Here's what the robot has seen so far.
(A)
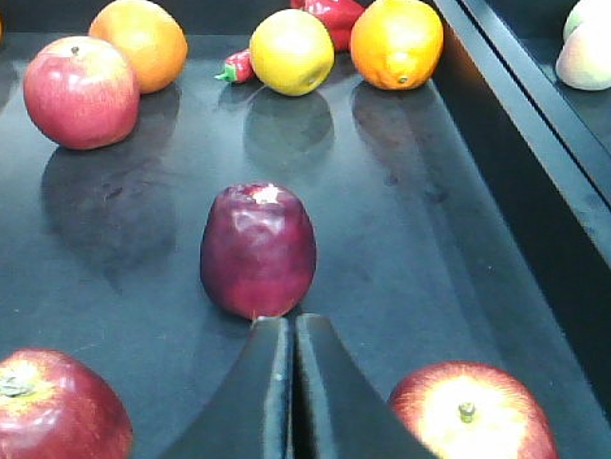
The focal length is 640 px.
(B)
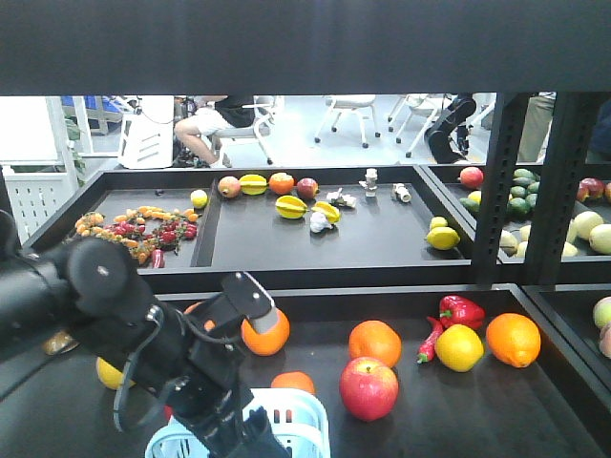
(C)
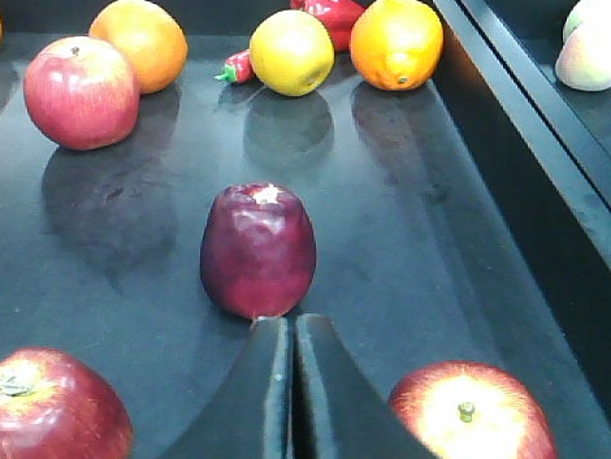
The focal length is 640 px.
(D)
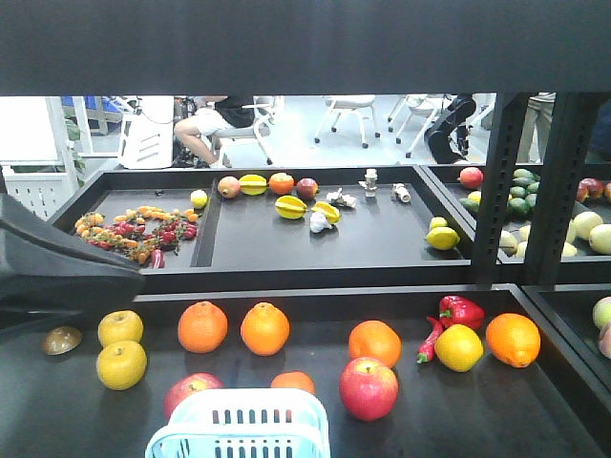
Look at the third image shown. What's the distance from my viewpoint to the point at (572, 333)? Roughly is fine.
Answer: approx. 420 millimeters
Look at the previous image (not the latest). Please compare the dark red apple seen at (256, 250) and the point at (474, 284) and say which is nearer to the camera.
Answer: the dark red apple seen at (256, 250)
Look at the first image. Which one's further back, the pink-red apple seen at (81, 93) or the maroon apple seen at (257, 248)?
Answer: the pink-red apple
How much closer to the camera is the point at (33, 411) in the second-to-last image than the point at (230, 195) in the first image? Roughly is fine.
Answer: 121 millimeters
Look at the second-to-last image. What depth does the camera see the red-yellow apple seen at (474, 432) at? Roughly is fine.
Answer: approx. 282 millimeters
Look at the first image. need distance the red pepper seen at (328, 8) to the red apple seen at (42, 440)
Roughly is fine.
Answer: approx. 575 millimeters
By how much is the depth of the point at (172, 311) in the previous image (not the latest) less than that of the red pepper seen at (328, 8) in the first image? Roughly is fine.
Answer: 288 millimeters
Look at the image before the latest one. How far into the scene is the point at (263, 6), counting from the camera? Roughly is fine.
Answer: approx. 775 millimeters
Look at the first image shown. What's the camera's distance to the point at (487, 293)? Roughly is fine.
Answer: approx. 456 millimeters
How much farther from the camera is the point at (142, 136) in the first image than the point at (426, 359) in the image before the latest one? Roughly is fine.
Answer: 187 millimeters
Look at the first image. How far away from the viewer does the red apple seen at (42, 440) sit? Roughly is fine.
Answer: approx. 269 millimeters
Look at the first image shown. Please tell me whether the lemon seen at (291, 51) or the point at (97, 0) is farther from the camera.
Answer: the point at (97, 0)
